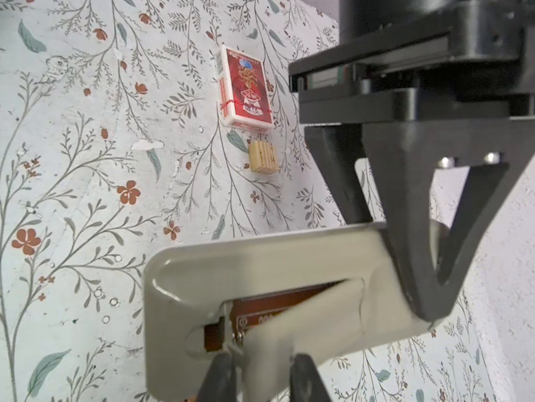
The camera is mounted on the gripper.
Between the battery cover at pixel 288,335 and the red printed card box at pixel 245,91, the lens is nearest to the battery cover.
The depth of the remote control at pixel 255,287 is 11.3 centimeters.
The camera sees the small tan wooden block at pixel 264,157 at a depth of 39.1 centimeters.
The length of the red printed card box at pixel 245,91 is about 9.2 centimeters.
